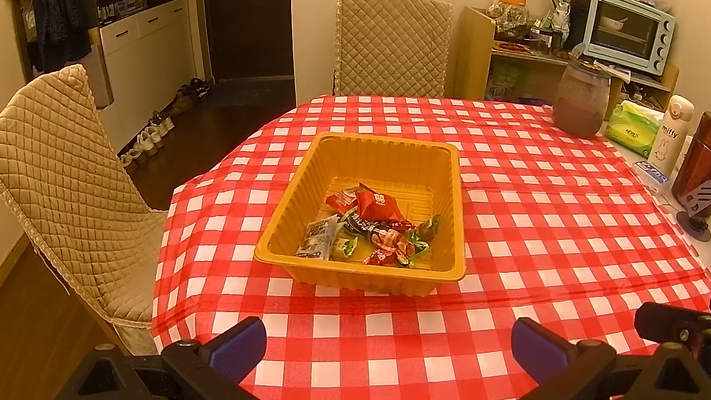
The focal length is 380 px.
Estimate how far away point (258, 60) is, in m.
2.97
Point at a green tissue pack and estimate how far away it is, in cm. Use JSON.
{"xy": [633, 127], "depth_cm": 75.3}
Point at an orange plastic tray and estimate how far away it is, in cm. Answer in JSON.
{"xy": [420, 174], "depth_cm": 57.5}
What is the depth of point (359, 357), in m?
0.36
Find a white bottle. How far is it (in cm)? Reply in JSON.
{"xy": [669, 140], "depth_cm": 62.8}
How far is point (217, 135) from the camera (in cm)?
226.6
